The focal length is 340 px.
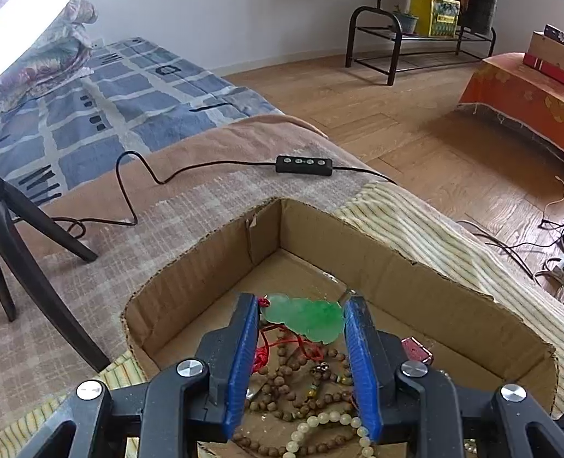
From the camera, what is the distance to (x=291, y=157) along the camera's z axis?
414 millimetres

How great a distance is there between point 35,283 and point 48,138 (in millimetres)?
501

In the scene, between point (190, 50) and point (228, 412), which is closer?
point (228, 412)

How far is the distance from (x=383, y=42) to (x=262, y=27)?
3.052 feet

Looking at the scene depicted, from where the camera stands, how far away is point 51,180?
426mm

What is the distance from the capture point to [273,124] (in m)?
0.50

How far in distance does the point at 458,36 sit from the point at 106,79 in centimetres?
227.4

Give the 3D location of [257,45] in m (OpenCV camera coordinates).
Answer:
(-0.139, -0.960, 1.580)

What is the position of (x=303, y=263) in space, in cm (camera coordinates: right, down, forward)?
(1.9, 3.0, 29.7)

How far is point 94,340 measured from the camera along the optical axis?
0.24 meters

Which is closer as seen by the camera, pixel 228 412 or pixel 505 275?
pixel 228 412

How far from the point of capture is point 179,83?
0.70m

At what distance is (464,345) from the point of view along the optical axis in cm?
22.2

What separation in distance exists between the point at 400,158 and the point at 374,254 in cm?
90.4

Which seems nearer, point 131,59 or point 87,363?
point 87,363

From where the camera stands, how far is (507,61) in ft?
3.92

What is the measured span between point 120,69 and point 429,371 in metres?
1.03

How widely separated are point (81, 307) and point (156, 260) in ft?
0.29

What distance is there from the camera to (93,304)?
0.27 meters

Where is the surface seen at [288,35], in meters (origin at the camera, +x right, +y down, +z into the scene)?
(0.025, -1.066, 1.637)

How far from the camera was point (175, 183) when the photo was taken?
39.1 centimetres

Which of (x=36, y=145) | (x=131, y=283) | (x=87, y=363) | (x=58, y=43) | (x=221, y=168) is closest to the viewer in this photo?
(x=87, y=363)

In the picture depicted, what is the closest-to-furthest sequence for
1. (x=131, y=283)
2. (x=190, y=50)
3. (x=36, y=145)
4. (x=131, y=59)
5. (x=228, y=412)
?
(x=228, y=412) < (x=131, y=283) < (x=36, y=145) < (x=131, y=59) < (x=190, y=50)
